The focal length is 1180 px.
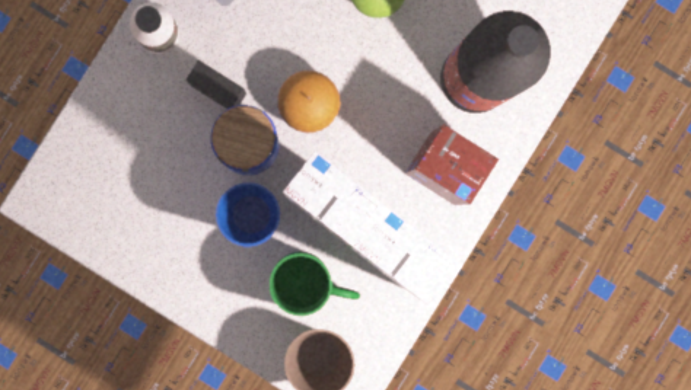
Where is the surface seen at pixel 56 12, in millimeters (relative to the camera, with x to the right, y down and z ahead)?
(-514, -325, 2062)

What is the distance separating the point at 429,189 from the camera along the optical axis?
1.461 metres

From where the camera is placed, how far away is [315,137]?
4.784 ft

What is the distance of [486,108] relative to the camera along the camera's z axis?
4.583ft

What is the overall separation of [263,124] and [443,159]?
0.207m

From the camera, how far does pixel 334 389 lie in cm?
137.5

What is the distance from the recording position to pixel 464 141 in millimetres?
1327

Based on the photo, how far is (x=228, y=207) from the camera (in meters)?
1.402

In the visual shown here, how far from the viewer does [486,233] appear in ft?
6.839

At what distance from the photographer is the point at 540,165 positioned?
2.091 metres

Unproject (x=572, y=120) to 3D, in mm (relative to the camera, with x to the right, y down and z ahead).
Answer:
(399, -133, 2095)
